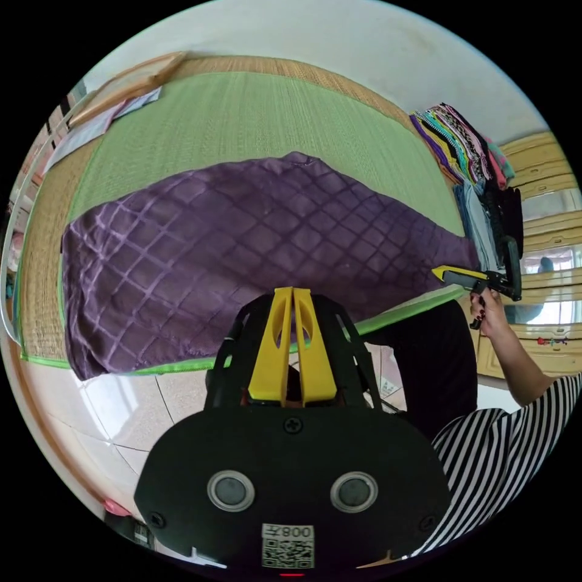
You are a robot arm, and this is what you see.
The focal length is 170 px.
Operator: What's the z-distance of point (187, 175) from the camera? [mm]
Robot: Its depth is about 146 mm.
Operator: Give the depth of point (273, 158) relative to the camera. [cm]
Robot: Approximately 18.7 cm.
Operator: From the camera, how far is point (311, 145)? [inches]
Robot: Point (311, 145) sits about 9.4 in away.
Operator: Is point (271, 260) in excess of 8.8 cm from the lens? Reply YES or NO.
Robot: YES
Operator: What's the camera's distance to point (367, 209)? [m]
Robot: 0.235 m from the camera.
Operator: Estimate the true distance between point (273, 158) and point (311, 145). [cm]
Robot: It comes to 11.2 cm.
